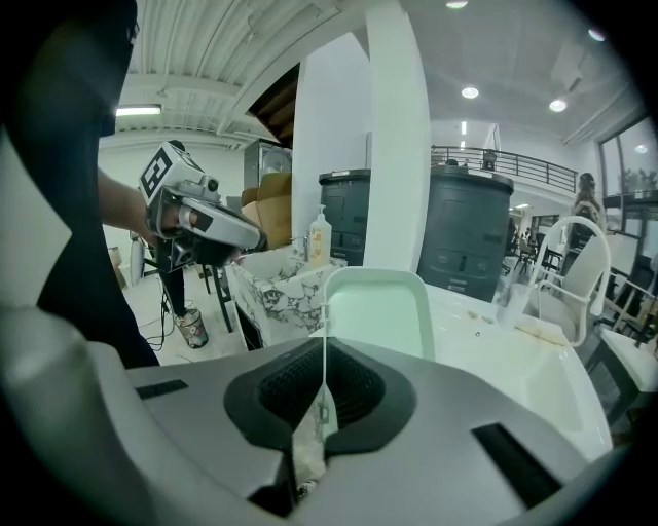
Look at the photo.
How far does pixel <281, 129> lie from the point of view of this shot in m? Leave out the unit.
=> 2.150
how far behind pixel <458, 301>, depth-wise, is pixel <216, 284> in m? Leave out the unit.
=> 0.649
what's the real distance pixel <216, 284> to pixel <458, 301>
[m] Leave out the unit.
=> 1.501
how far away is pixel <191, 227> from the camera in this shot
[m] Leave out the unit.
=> 0.146
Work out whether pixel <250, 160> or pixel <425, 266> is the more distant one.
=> pixel <250, 160>
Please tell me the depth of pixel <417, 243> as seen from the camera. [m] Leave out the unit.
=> 0.606
